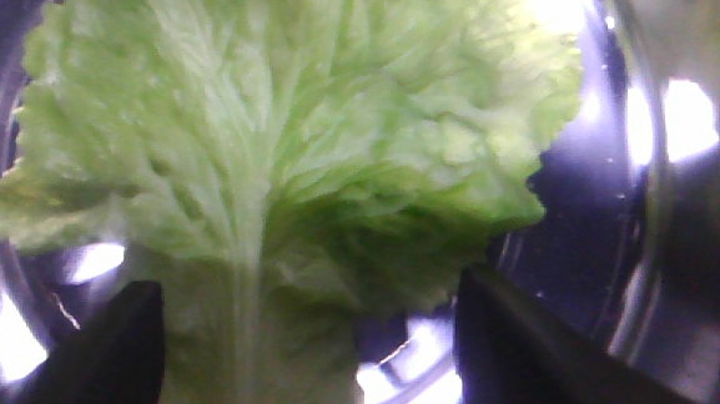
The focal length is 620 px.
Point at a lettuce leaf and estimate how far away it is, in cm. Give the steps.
Position in the image: (302, 91)
Opposite edges: (60, 5), (442, 301)
Apparent span = sqrt((442 - 60)**2 + (301 - 5)**2) = 483 px
Real span ~ 9.5 cm
Depth = focal length * real span / apparent span = 620 * 9.5 / 483 = 12.2 cm
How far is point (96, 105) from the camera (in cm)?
12.0
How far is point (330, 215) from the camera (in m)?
0.121
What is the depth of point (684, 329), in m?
0.132
